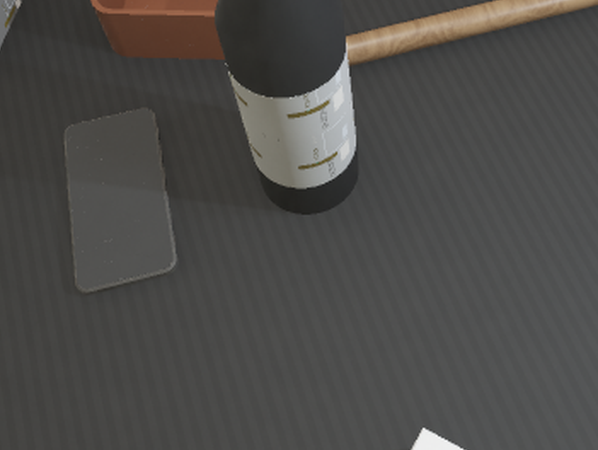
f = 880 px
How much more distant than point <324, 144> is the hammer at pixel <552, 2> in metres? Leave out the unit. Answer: 0.118
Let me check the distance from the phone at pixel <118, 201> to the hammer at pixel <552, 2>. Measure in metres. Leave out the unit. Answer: 0.384
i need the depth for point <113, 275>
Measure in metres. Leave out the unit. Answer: 0.654
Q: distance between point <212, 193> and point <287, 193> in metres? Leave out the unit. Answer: 0.070
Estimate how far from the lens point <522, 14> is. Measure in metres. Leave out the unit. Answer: 0.709
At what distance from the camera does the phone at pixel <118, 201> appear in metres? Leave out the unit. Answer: 0.681
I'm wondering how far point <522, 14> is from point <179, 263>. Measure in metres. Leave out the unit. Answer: 0.340
